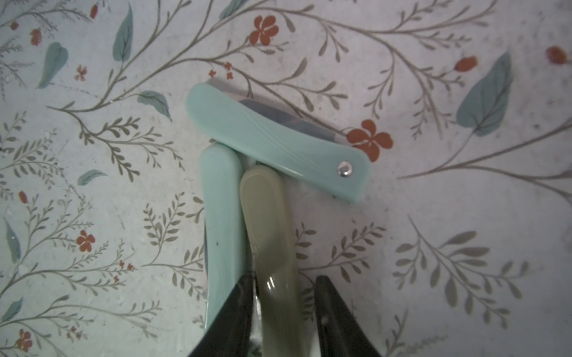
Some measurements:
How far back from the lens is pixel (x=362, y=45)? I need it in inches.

Roughly 3.8 in.

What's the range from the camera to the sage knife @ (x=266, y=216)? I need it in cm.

It's 9.6 cm away.

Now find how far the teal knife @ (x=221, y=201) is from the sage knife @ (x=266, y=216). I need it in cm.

Looks like 2.7 cm.

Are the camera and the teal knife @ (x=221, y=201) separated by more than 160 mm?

nope

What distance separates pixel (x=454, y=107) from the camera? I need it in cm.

Estimated at 8.8 cm.

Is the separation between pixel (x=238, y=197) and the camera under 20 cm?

yep

